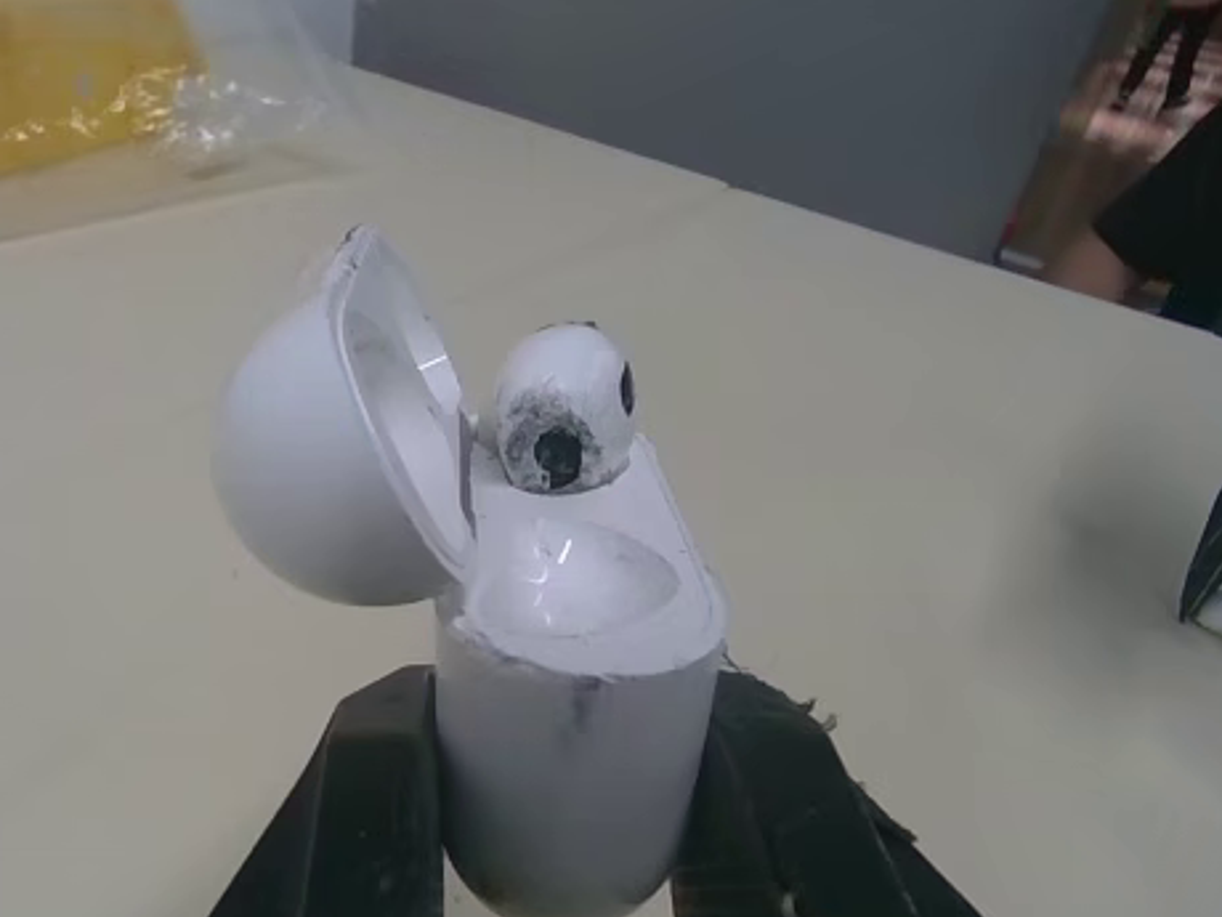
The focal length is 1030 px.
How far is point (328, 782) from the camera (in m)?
0.070
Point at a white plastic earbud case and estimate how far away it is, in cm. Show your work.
Position in the image: (580, 607)
Endpoints: (315, 292), (677, 846)
Span in pixels = √((677 - 315)² + (846 - 292)²) = 662 px
Physical span ≈ 4.8 cm
Depth = focal length · physical span / span in pixels = 1030 · 4.8 / 662 = 7.5 cm
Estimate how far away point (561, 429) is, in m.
0.076
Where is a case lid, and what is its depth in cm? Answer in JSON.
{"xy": [344, 434], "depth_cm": 6.5}
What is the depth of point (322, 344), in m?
0.066
